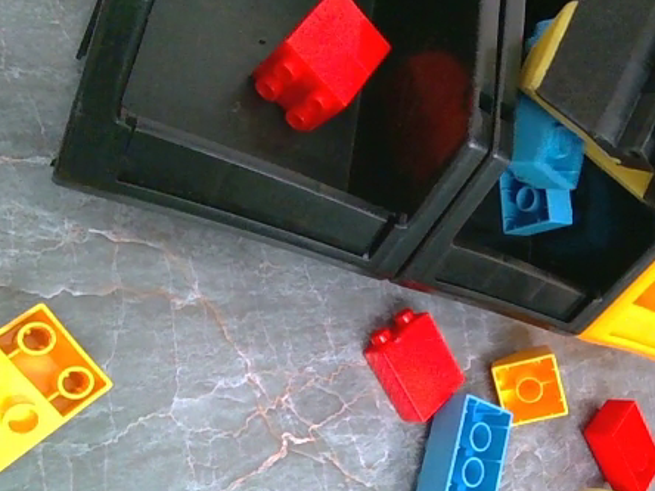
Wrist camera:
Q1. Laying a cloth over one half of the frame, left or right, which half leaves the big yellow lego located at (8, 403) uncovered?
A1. right

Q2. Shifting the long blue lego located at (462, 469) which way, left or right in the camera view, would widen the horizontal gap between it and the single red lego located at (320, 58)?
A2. right

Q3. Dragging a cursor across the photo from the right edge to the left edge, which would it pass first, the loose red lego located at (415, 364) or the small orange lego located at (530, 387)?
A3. the small orange lego

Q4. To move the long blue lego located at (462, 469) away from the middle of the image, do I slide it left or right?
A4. right

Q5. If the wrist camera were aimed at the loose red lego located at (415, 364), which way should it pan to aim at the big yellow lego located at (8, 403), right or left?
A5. left

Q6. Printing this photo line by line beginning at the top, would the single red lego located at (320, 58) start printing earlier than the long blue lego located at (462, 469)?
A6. yes

